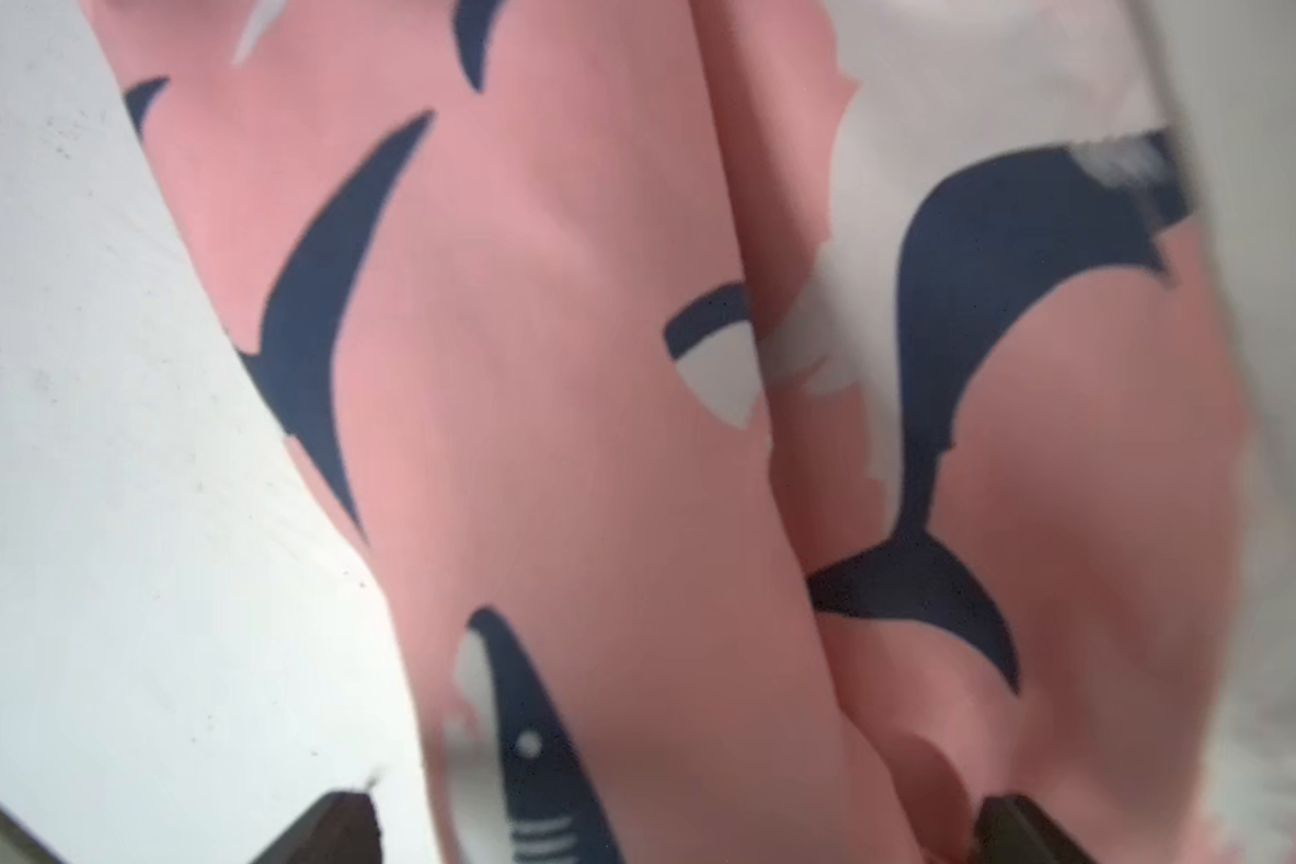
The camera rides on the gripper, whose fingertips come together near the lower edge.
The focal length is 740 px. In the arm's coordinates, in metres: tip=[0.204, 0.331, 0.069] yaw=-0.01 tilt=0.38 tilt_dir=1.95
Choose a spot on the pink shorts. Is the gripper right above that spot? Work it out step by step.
Pink shorts: at (641, 90)
Where the gripper would land: (714, 636)
Offset right in the image: about -0.007 m
Offset up in the image: about 0.090 m
Image right, in the arm's axes = (cos(yaw), sin(yaw)) = (cos(-0.01), sin(-0.01)) = (1.000, -0.010)
Image up, in the arm's axes = (-sin(yaw), cos(yaw)) = (0.010, 1.000)
Move = offset right * image right + offset up * image up = -0.007 * (1.000, -0.010) + 0.090 * (0.010, 1.000) = (-0.006, 0.090) m
Goal = tip + move = (0.204, 0.331) + (-0.006, 0.090) = (0.198, 0.421) m
Length of the move = sqrt((-0.006)^2 + 0.090^2) = 0.090 m
Lined up (within 0.02 m)? 0.090 >= 0.02, so no
